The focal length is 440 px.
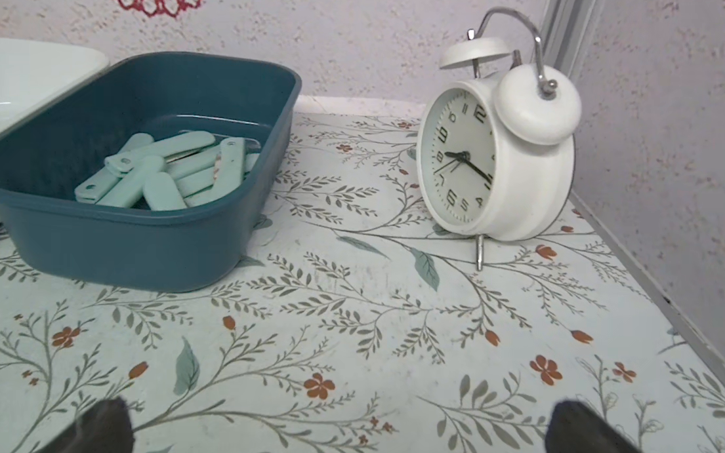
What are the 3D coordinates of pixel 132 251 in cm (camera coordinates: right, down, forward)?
(-12.7, 1.2, 23.8)

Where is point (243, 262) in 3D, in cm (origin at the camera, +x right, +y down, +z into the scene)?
(-8.1, 2.2, 29.8)

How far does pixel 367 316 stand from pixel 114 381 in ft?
0.457

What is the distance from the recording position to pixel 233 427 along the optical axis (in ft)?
0.705

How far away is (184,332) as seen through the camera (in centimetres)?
25.2

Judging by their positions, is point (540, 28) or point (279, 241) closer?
point (279, 241)

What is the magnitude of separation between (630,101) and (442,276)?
275 millimetres

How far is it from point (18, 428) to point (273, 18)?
41.9cm

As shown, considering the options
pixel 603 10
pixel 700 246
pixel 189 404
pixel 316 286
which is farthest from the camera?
pixel 603 10

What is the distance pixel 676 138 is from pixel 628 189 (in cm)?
6.5

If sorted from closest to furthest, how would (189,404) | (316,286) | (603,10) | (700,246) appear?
(189,404) < (316,286) < (700,246) < (603,10)

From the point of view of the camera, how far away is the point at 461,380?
0.825ft

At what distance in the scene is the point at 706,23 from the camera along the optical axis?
35.0 centimetres

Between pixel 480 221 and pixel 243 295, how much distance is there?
0.512ft

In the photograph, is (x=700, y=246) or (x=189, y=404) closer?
(x=189, y=404)

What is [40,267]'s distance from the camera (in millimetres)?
257

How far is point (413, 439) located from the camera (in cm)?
22.3

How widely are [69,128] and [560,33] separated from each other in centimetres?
50.2

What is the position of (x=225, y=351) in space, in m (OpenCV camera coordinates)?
(-0.076, 0.063, 0.246)

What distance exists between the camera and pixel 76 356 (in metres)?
0.231

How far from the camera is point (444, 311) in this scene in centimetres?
28.7

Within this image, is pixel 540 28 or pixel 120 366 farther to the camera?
pixel 540 28

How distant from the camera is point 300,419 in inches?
8.76
